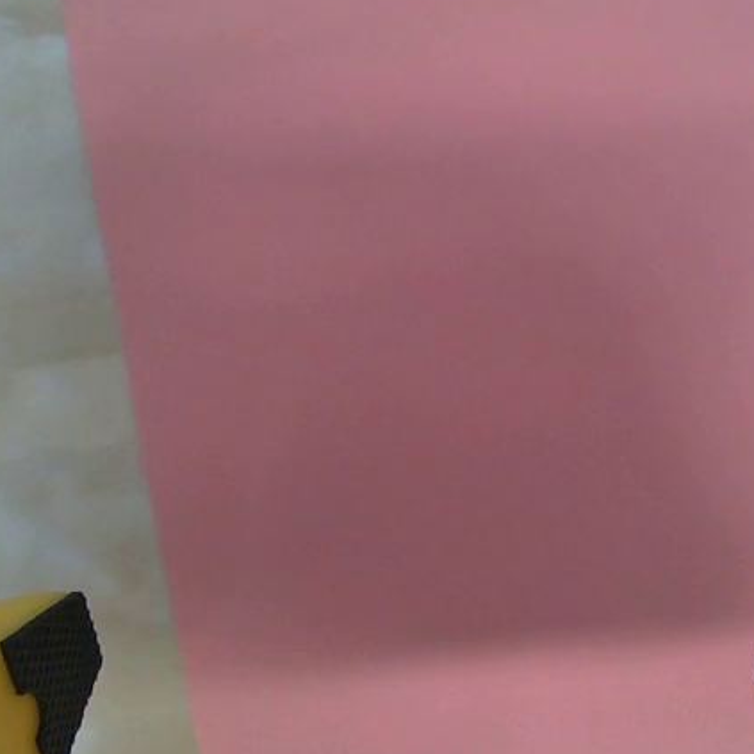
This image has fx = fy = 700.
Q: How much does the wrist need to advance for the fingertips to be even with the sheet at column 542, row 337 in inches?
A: Estimated 1.8 inches.
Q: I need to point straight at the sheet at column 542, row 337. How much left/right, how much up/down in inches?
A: You'd go 0.8 inches right and 0.9 inches up.
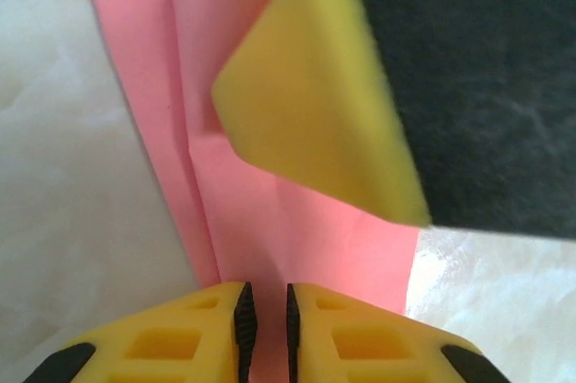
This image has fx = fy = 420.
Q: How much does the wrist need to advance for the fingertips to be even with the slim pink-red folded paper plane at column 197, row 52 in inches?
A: Estimated 0.8 inches.
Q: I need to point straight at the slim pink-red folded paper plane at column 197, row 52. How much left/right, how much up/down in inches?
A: You'd go 0.6 inches left and 2.0 inches up.
